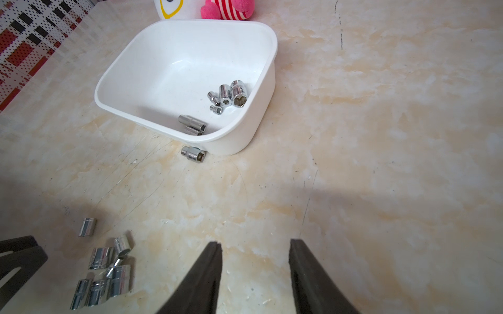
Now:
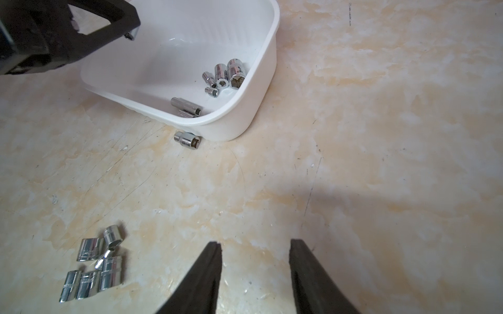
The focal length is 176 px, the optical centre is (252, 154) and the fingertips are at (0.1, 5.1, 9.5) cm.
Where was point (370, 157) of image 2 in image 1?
[362, 169]
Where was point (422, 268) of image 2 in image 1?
[412, 274]
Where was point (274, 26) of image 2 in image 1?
[273, 52]
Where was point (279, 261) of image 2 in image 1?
[279, 268]
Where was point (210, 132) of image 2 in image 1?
[215, 146]
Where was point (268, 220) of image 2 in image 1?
[269, 229]
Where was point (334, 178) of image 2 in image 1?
[329, 189]
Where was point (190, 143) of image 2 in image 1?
[196, 157]
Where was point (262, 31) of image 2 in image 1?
[262, 55]
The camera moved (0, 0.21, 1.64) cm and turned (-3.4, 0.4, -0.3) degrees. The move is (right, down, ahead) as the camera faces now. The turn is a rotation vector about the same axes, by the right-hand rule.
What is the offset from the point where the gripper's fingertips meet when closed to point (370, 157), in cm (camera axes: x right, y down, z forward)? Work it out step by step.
Match in image 1: (362, 169)
Lens distortion: small
Without the rotation = (362, 169) rotated by (3.4, -0.4, 0.3) degrees = (360, 159)
Shift in x = 360 - 370 = -10 px
Pixels from centre = 360 - 252 = 108 px
Depth = (focal length * move right - pixels from centre * move ahead) / shift = (176 * 0 - 108 * 1.64) / (-10) = (0 - 177.12) / (-10) = -177.12 / (-10) = 17.7 cm
Right of the camera = (x - centre x) * depth / focal length = (370 - 252) * 17.7 / 176 = 11.9 cm
Down from the camera = (y - centre y) * depth / focal length = (157 - 154) * 17.7 / 176 = 0.3 cm
Offset = (right, down, depth) - fingertips = (11.9, 0.3, 17.7) - (0.1, 5.1, 9.5) = (11.8, -4.8, 8.2) cm
Between the fingers? no
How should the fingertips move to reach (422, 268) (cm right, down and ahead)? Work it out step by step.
Match in image 1: (412, 274)
Lens distortion: small
Without the rotation = (412, 274) rotated by (3.4, -0.4, 0.3) degrees = (403, 259)
Shift in x = 403 - 422 = -19 px
Pixels from centre = 403 - 252 = 151 px
Depth = (focal length * move right - pixels from centre * move ahead) / shift = (176 * 0 - 151 * 1.64) / (-19) = (0 - 247.64) / (-19) = -247.64 / (-19) = 13.0 cm
Right of the camera ~ 12.6 cm
Down from the camera ~ 7.9 cm
Offset = (right, down, depth) - fingertips = (12.6, 7.9, 13.0) - (0.1, 5.1, 9.5) = (12.5, 2.8, 3.5) cm
Between the fingers? no
